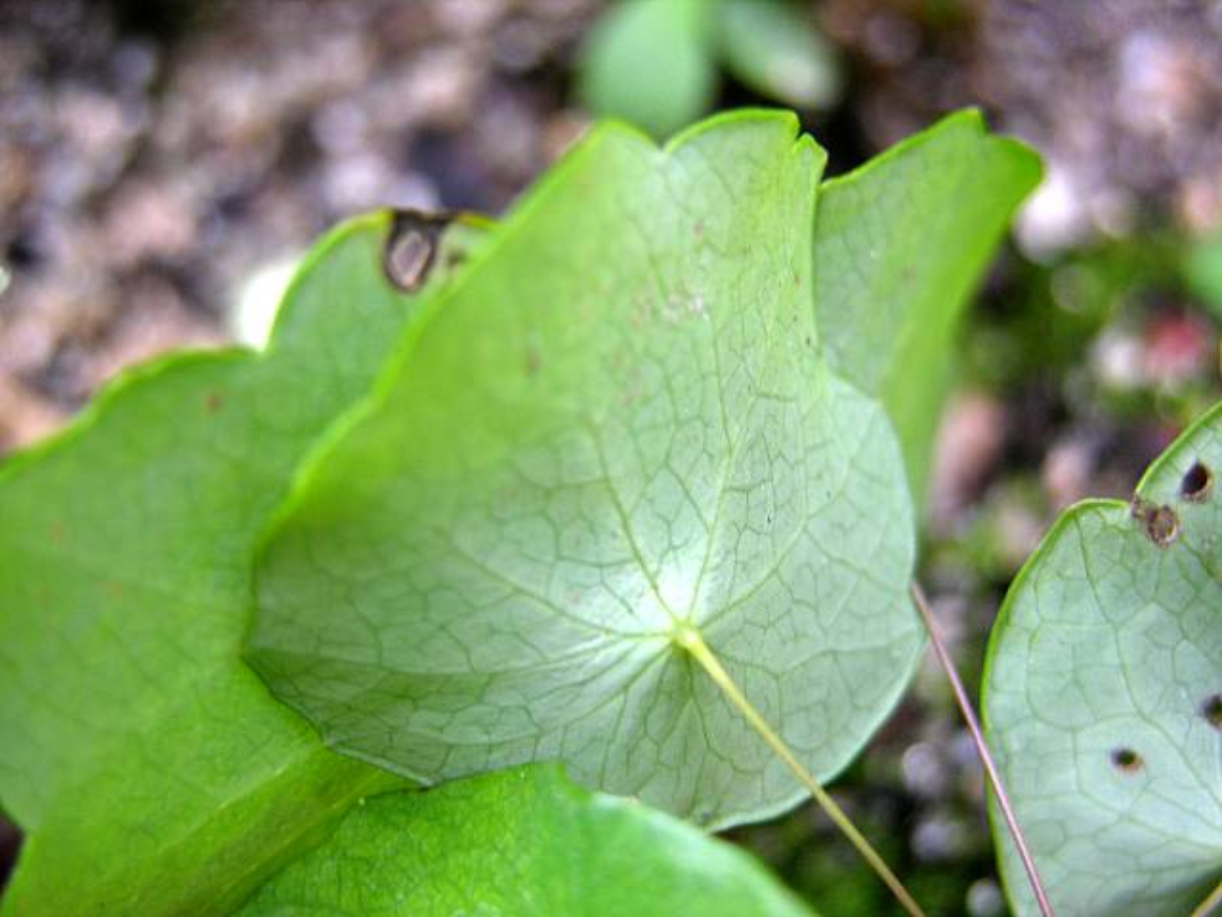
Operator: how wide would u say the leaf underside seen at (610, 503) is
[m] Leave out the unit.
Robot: 0.04
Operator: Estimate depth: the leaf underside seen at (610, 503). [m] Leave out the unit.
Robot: 0.12
